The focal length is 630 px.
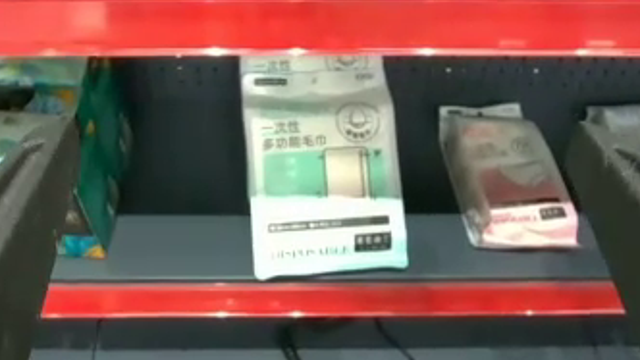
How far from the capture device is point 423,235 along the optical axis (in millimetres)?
769

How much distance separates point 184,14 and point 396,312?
1.544 feet

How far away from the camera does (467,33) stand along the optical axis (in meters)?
0.411

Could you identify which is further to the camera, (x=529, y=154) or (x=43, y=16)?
(x=529, y=154)

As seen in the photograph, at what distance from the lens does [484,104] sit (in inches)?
34.54

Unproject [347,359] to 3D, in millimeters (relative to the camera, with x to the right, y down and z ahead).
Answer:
(46, 306, 1078)

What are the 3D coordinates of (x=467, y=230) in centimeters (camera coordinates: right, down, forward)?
(17.7, 6.1, 77.4)

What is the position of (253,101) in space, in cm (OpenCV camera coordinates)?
(-7.8, -9.1, 72.4)

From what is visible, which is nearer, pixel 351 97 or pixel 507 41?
pixel 507 41

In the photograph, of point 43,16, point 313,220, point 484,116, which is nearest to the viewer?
point 43,16

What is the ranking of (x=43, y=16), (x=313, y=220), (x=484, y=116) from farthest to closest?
1. (x=484, y=116)
2. (x=313, y=220)
3. (x=43, y=16)

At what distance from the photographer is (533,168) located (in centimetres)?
78.8

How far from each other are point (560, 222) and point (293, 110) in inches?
13.30

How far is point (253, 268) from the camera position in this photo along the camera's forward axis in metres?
0.724

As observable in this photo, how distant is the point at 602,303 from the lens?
0.754m

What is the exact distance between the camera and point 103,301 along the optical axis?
709 millimetres

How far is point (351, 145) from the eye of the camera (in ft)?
2.378

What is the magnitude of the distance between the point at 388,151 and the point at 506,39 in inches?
12.72

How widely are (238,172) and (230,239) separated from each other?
0.096 metres

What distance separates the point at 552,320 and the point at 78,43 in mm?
992

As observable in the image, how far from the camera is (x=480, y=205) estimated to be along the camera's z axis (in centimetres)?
75.8

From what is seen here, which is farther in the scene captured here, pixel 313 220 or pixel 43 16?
pixel 313 220

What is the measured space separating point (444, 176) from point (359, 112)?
0.521 feet
